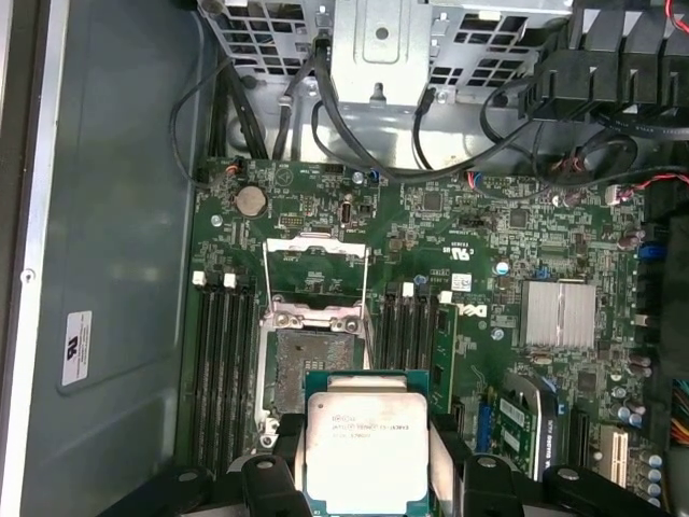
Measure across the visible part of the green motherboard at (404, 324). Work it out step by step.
True size ≈ 30.1 cm
Opposite edges: (186, 311), (633, 339)
Size in pixels = √((633 - 186)² + (339 - 311)²) = 448 px
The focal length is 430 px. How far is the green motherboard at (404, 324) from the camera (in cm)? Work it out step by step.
Depth = focal length · true size / size in pixels = 430 · 30.1 / 448 = 28.9 cm
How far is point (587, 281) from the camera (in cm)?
28.3
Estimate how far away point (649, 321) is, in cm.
27.2
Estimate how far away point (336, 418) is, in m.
0.151
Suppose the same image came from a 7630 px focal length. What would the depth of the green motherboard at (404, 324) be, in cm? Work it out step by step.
Depth = focal length · true size / size in pixels = 7630 · 30.1 / 448 = 512.6 cm
